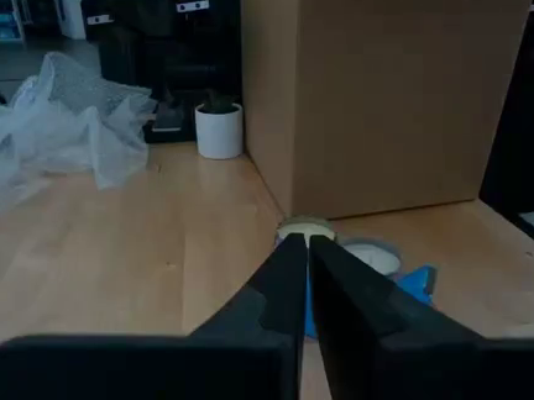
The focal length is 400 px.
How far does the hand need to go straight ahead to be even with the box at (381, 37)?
30.2 cm
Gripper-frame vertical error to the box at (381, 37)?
5.5 cm up
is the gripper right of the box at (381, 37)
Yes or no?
No
